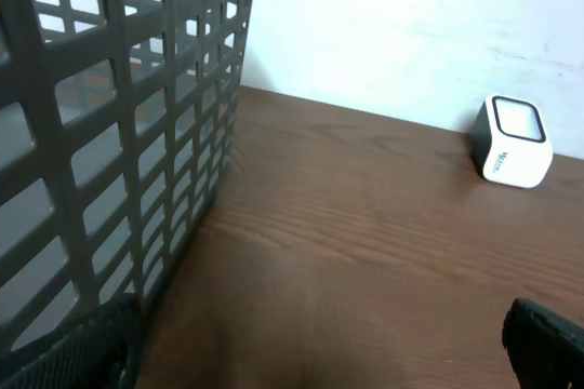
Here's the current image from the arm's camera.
The white barcode scanner is approximately 11.8 cm in width.
The scene depth at the white barcode scanner is 46.0 cm.
